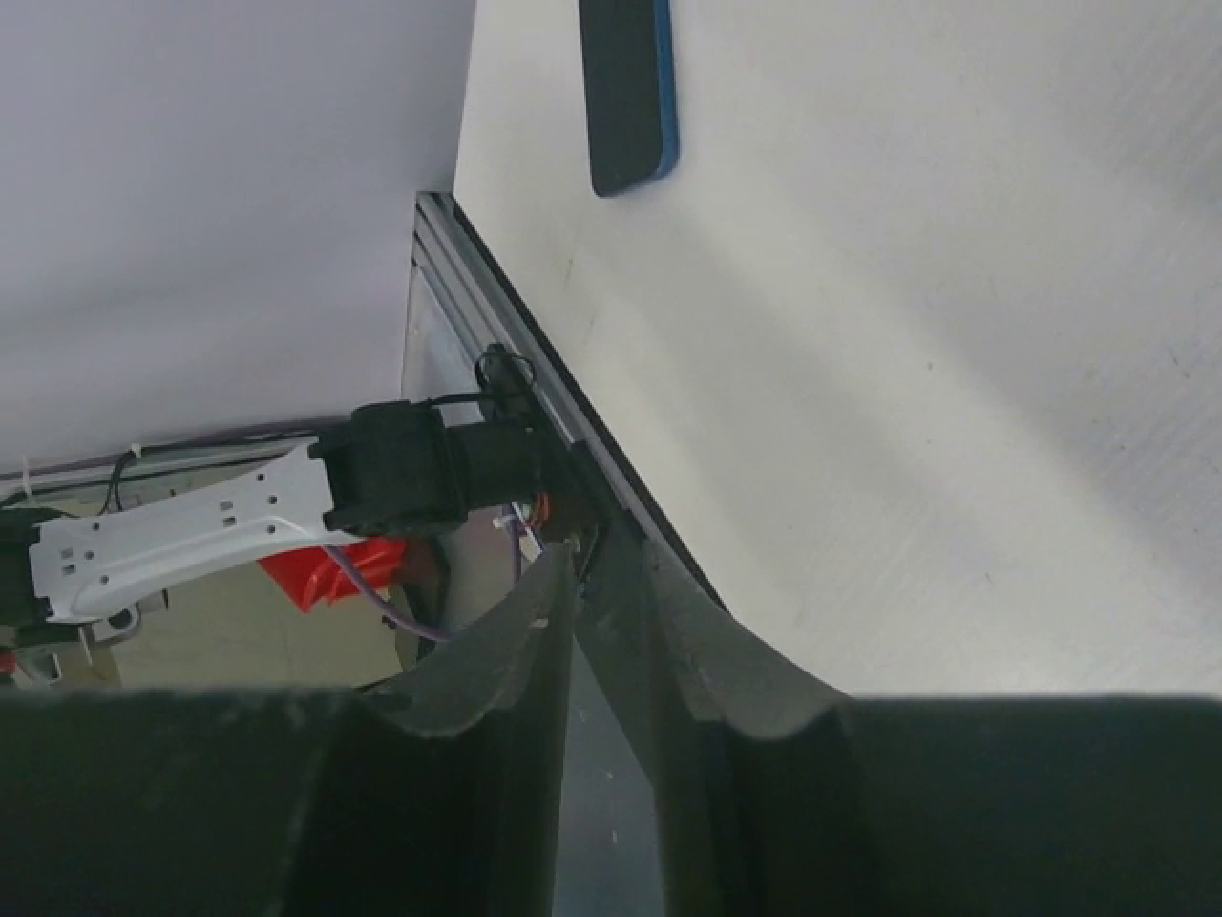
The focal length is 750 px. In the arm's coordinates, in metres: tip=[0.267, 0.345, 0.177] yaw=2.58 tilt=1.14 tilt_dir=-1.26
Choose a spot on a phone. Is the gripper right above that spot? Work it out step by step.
Phone: at (625, 33)
Spot straight below the gripper: (1057, 455)
Error right in the image ≈ -0.232 m
Error up in the image ≈ 0.171 m
Image right, in the arm's axes = (cos(yaw), sin(yaw)) = (cos(2.58), sin(2.58)) = (-0.846, 0.533)
Image up, in the arm's axes = (-sin(yaw), cos(yaw)) = (-0.533, -0.846)
Move = error right · image right + error up · image up = -0.232 · (-0.846, 0.533) + 0.171 · (-0.533, -0.846) = (0.105, -0.268) m
Goal = tip + move = (0.267, 0.345) + (0.105, -0.268) = (0.372, 0.077) m
Length of the move = √(0.105² + (-0.268)²) = 0.288 m
Lined up (within 0.02 m)? 0.288 ≥ 0.02, so no
